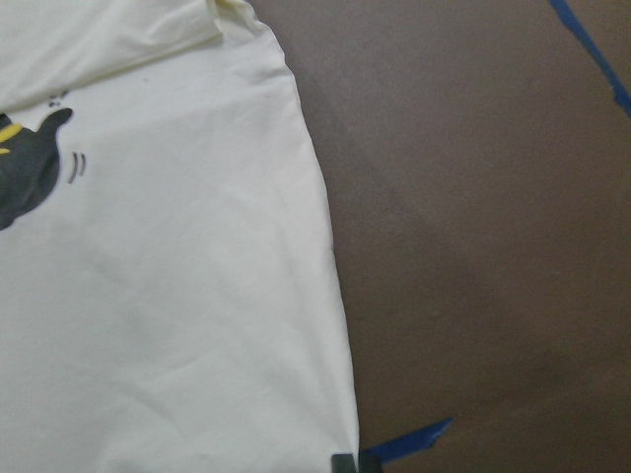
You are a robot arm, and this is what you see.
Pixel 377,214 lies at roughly 285 mm from the camera.
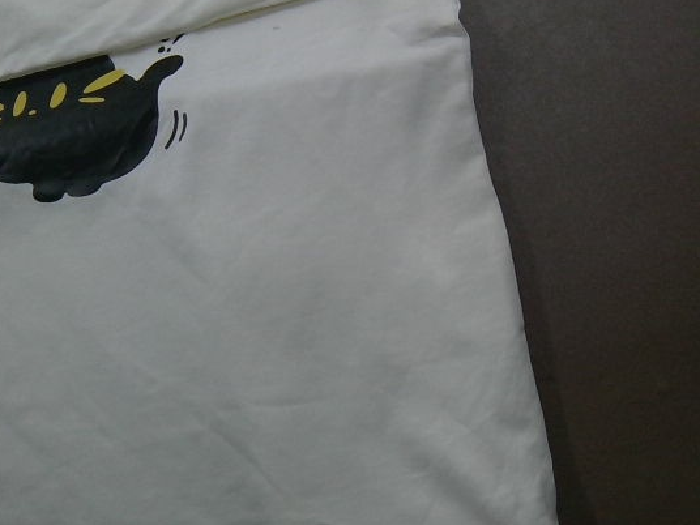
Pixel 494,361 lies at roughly 253 mm from the camera.
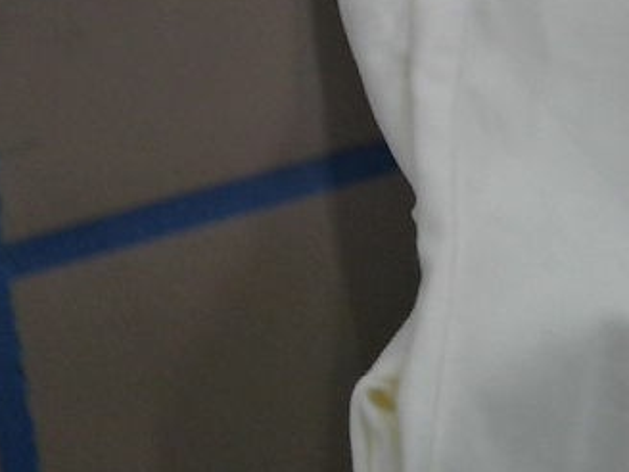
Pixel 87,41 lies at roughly 258 mm from the camera.
